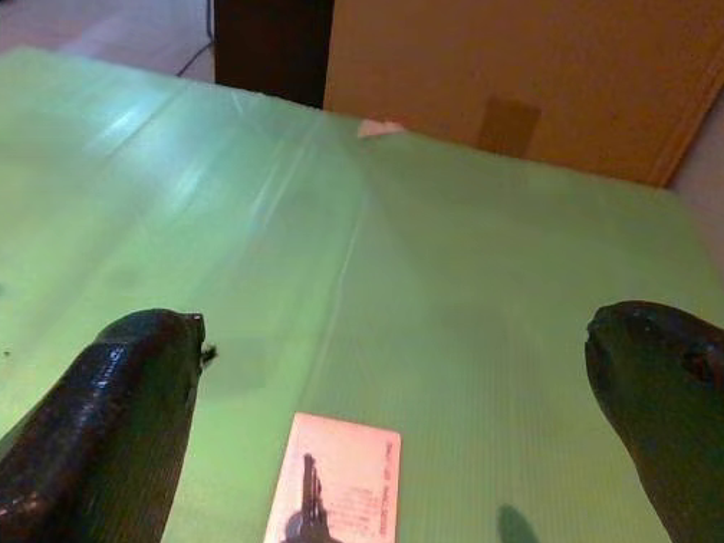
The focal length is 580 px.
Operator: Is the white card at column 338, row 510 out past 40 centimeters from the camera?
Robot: nope
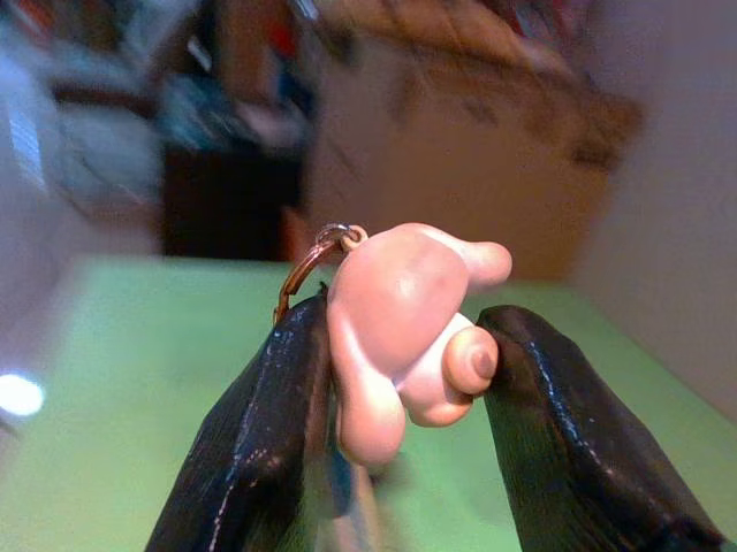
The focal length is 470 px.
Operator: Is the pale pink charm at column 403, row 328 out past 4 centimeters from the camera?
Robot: yep
